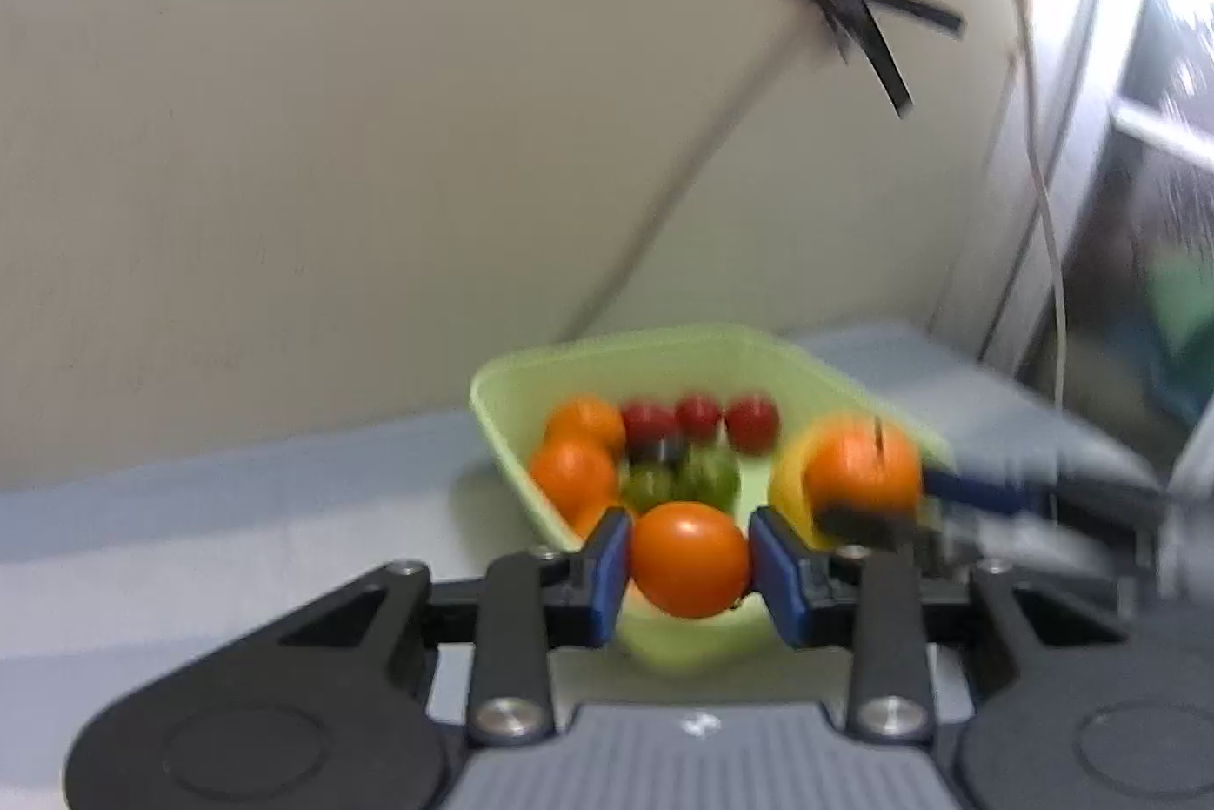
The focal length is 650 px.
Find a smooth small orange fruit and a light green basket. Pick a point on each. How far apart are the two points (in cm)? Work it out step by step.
Smooth small orange fruit: at (690, 558), depth: about 12.5 cm
Light green basket: at (510, 384), depth: about 28.5 cm
Gap across the image: about 8.9 cm
Depth gap = 28.5 - 12.5 = 16.0 cm
Straight-line distance = sqrt(gap across the image^2 + depth gap^2) = sqrt(8.9^2 + 16.0^2) = 18.3 cm
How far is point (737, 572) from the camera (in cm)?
12.7
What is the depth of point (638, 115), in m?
0.324
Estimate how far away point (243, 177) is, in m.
0.219
